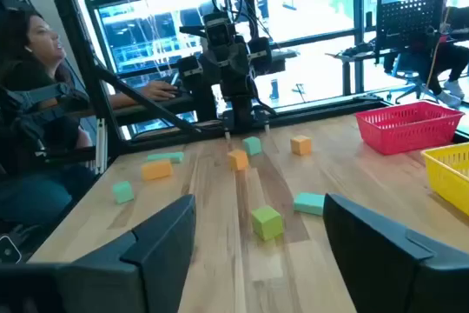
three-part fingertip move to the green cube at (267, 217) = 28 millimetres to the right, 142 millimetres down, 215 millimetres forward
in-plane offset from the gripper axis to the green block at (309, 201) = 93 millimetres to the right, 143 millimetres down
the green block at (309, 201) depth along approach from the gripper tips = 259 millimetres
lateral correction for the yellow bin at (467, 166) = right
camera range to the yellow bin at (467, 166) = 394 millimetres
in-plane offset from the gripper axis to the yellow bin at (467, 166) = 315 millimetres to the right, 94 millimetres down
